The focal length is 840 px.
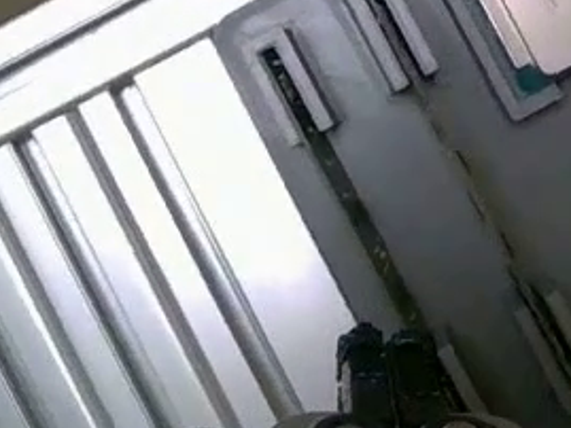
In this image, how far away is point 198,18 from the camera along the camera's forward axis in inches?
11.01

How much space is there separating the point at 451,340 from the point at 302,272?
5.3cm

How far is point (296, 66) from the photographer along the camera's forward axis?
247 millimetres

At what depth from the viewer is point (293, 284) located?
0.285 m

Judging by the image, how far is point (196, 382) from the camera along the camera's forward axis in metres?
0.293

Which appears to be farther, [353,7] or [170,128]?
[170,128]

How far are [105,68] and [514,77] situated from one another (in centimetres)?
13.7

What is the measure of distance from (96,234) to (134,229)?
0.043 feet

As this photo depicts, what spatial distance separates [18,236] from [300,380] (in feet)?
0.358

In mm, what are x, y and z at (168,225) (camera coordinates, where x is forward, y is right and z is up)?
(289, -40, -3)

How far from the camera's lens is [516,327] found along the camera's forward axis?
0.272m

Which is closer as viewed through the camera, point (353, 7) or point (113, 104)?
point (353, 7)

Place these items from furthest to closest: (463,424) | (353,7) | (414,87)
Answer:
1. (414,87)
2. (353,7)
3. (463,424)

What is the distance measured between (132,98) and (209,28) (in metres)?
0.036

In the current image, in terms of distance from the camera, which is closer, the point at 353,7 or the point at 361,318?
the point at 353,7

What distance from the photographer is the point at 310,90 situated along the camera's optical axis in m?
0.248

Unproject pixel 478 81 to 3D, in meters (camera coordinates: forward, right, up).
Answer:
(0.266, 0.063, 0.043)

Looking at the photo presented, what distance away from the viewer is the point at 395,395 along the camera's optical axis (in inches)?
5.37

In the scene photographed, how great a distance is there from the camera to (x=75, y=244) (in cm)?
29.5

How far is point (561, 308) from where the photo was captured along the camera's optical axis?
0.814 ft

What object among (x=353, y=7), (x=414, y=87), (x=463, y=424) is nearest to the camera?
(x=463, y=424)

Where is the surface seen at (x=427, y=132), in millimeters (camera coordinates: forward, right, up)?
(269, 46, 27)
